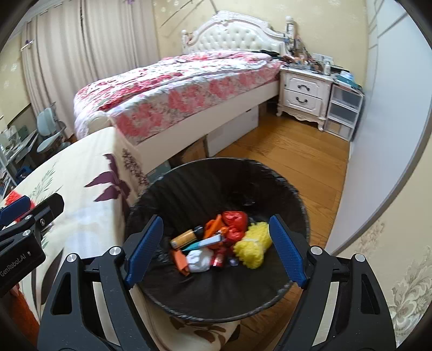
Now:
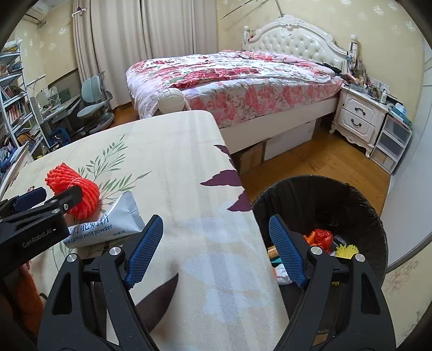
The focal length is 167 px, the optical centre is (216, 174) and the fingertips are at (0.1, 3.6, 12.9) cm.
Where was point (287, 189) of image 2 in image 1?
[176, 178]
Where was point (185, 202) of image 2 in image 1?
[73, 201]
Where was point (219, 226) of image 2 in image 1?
[87, 213]
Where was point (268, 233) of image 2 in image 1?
[171, 222]
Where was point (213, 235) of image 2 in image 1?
[82, 220]
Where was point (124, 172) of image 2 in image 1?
[50, 190]
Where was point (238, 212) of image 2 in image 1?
[100, 201]
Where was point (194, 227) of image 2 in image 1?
[74, 216]
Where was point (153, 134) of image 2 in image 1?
[70, 157]
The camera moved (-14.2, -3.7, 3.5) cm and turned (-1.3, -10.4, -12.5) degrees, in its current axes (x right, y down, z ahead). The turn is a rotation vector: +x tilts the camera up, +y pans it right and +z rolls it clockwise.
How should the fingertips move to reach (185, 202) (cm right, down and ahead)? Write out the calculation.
Same point in image 1: (73, 201)
Lens distortion: too large to triangulate
Depth ~ 17.2 cm
Right of the camera ~ -3.3 cm
Down from the camera ~ 3.0 cm
Offset = (right, down, depth) - fingertips = (-3.3, 3.0, 17.2) - (0.1, 3.6, 12.9) = (-3.4, -0.6, 4.3) cm
Between the fingers? no
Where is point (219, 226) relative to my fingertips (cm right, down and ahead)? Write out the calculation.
Same point in image 1: (87, 213)
Lens distortion: too large to triangulate
Depth ~ 15.2 cm
Right of the camera ~ 0.3 cm
Down from the camera ~ 4.9 cm
Offset = (right, down, depth) - fingertips = (0.3, 4.9, 15.2) - (0.1, 3.6, 12.9) = (0.2, 1.3, 2.3) cm
Between the fingers? no
